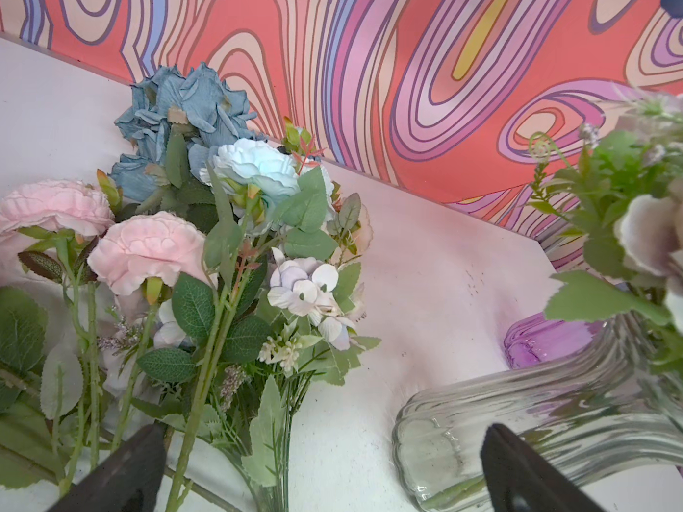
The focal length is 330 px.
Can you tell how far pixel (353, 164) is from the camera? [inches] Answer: I'd estimate 23 in.
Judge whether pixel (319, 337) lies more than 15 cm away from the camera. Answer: yep
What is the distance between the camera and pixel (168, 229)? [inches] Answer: 8 in, roughly.
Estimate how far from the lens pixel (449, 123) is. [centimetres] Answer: The camera is 57 cm from pixel (449, 123).
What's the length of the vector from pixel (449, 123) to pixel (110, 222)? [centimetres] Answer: Close to 52 cm.
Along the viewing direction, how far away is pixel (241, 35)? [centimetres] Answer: It's roughly 43 cm from the lens.
